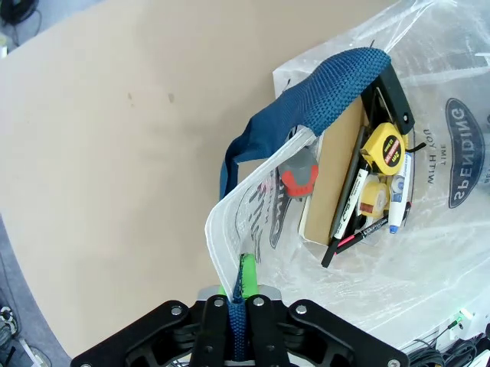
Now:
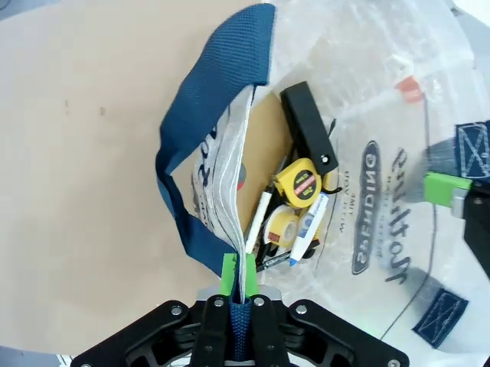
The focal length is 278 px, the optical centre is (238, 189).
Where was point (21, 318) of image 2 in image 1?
[104, 322]
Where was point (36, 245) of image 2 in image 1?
[117, 240]
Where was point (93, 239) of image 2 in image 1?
[180, 225]
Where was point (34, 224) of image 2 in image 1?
[113, 219]
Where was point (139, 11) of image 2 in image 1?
out of view
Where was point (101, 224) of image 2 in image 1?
[188, 207]
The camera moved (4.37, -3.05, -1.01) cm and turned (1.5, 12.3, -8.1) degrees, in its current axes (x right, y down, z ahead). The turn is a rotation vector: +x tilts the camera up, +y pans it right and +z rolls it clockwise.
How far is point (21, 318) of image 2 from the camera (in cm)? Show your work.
Match in image 1: (104, 322)
Lens distortion: too large to triangulate
Depth ≈ 33.8 cm
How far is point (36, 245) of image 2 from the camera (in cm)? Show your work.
Match in image 1: (117, 240)
Lens distortion: too large to triangulate
Depth ≈ 33.1 cm
